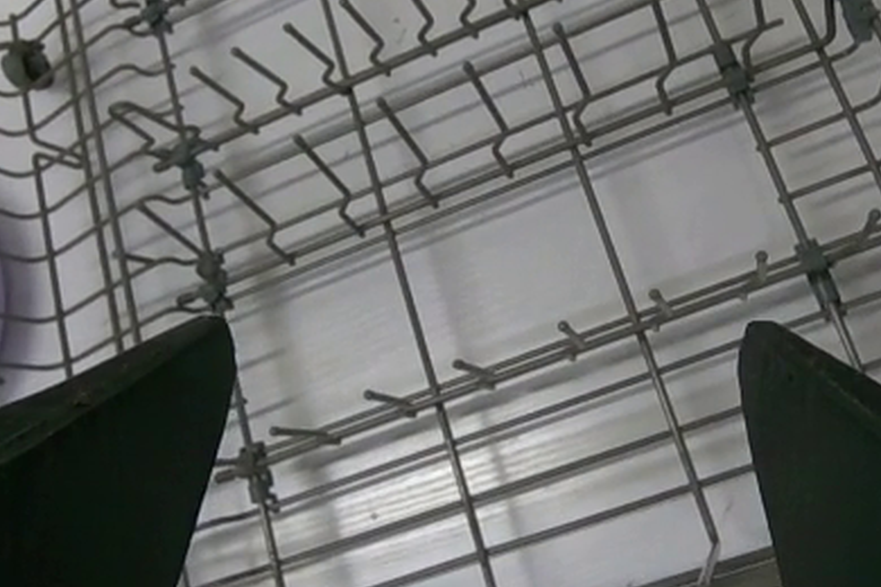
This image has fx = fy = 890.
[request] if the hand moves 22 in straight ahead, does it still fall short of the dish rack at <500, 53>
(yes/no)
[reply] no
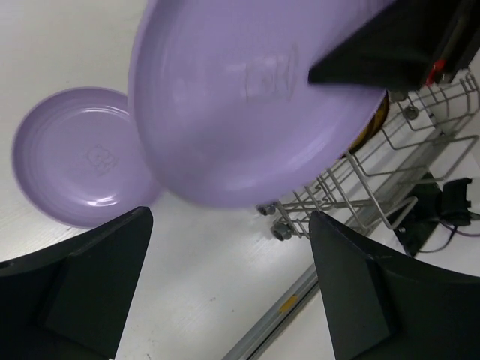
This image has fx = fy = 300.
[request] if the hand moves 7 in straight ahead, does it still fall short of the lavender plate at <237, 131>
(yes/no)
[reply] no
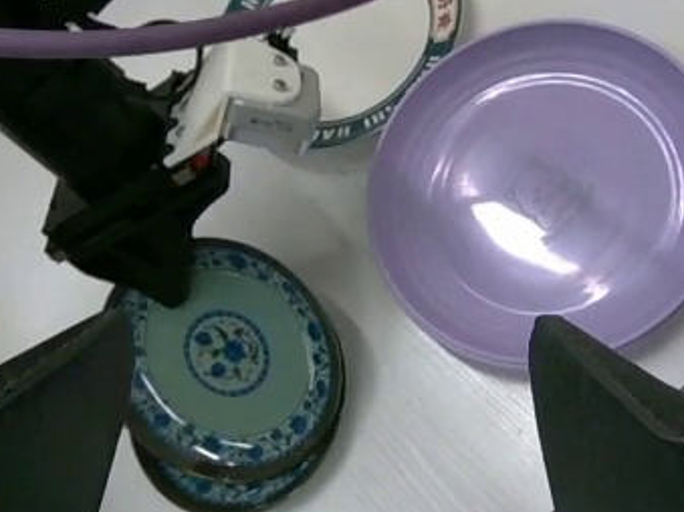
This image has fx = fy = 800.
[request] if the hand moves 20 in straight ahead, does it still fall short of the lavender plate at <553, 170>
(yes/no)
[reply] no
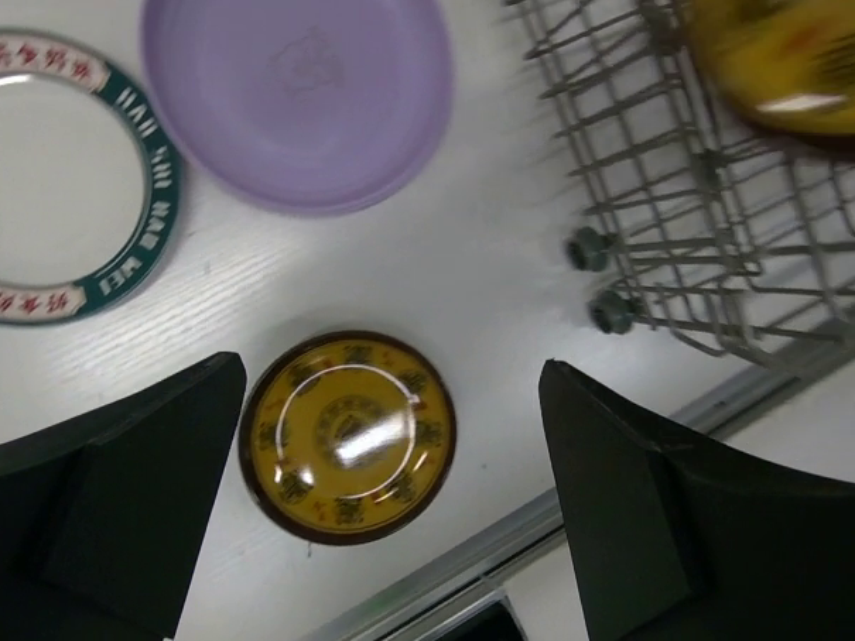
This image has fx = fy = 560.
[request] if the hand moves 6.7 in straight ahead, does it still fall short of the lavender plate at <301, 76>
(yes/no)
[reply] yes
